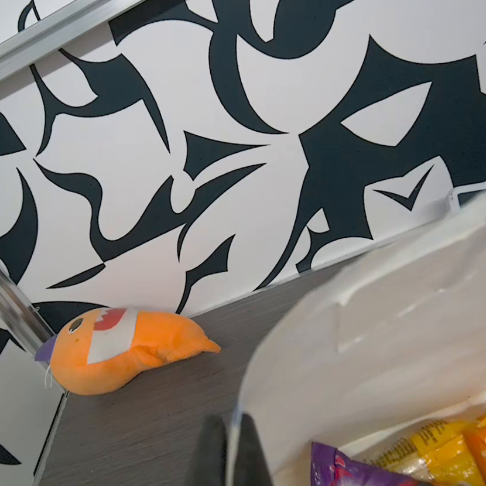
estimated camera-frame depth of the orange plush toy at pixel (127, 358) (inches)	19.6
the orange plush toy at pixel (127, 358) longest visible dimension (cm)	18.9
